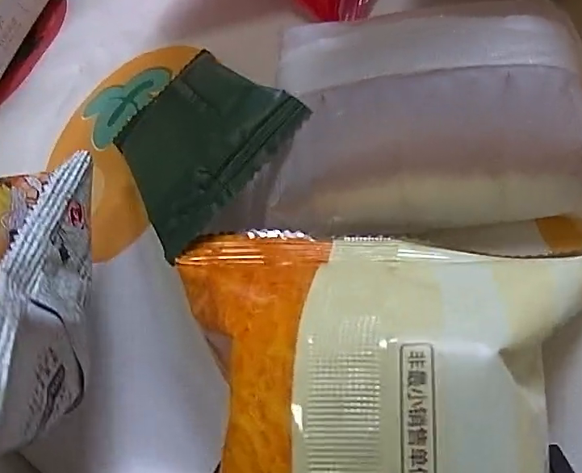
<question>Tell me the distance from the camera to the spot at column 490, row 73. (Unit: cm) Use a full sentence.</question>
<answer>In this image, the depth of the spot at column 490, row 73 is roughly 10.2 centimeters.</answer>
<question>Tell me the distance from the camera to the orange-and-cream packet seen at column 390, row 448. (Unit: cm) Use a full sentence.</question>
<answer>In this image, the depth of the orange-and-cream packet seen at column 390, row 448 is roughly 7.1 centimeters.</answer>
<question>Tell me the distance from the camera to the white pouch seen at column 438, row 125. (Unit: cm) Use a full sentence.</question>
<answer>In this image, the depth of the white pouch seen at column 438, row 125 is roughly 10.4 centimeters.</answer>
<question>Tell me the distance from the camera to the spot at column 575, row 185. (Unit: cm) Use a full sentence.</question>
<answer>In this image, the depth of the spot at column 575, row 185 is roughly 9.4 centimeters.</answer>
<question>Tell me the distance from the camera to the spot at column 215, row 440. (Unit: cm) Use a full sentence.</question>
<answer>In this image, the depth of the spot at column 215, row 440 is roughly 12.8 centimeters.</answer>
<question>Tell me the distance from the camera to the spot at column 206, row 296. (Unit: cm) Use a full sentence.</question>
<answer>In this image, the depth of the spot at column 206, row 296 is roughly 9.9 centimeters.</answer>
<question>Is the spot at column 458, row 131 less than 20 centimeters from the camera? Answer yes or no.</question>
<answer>yes</answer>
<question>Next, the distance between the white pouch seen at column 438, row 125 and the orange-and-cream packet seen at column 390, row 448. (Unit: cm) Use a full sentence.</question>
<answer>The white pouch seen at column 438, row 125 and the orange-and-cream packet seen at column 390, row 448 are 6.8 centimeters apart.</answer>
